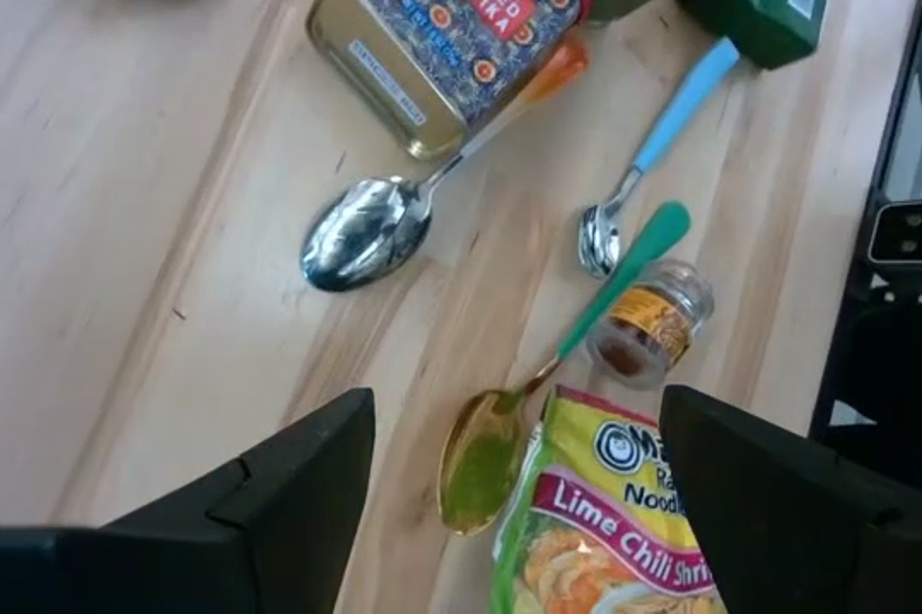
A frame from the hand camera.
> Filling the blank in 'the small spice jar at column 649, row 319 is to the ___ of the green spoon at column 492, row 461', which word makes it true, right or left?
right
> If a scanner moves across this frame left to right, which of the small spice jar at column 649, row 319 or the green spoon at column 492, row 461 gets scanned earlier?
the green spoon
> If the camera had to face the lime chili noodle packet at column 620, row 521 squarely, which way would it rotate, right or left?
right
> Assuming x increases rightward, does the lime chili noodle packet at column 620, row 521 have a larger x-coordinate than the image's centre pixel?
yes
